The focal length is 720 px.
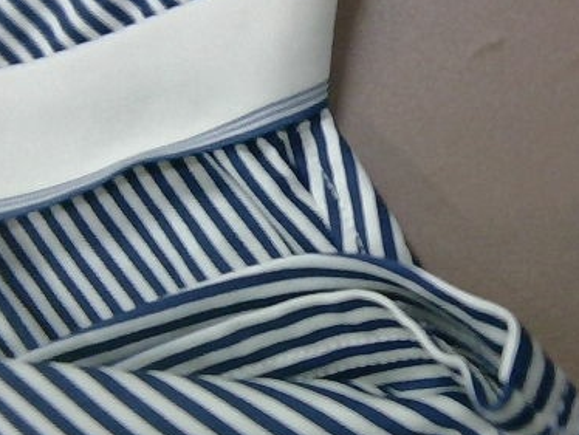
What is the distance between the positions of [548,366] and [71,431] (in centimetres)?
10.1

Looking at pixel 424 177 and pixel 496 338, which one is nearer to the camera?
pixel 496 338

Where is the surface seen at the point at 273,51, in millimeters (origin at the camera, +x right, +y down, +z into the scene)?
(-4, -40, 176)

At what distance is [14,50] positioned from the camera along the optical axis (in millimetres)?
209

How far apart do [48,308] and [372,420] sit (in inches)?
3.61

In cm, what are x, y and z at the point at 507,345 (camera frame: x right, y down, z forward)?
(4.2, 2.5, 13.3)

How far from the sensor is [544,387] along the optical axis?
0.440 feet

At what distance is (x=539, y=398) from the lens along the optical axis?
0.13 meters

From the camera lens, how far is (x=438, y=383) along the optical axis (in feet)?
0.51

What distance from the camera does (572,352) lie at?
158 mm

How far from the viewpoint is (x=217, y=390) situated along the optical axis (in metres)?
0.16

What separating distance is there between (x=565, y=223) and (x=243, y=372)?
0.269 ft

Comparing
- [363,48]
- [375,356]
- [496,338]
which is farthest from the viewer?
[363,48]

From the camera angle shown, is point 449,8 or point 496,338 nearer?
point 496,338

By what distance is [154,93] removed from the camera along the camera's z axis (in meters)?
0.19

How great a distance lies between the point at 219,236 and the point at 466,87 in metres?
0.07

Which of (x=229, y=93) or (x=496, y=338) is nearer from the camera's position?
(x=496, y=338)

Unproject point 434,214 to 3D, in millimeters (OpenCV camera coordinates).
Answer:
(35, -1, 170)

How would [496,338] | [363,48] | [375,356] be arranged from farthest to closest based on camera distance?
[363,48] > [375,356] > [496,338]

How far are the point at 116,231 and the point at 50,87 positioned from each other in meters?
0.04

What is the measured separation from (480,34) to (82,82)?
0.10 metres

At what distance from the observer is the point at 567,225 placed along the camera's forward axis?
16.1 centimetres

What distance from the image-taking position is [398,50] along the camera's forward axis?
0.18 meters
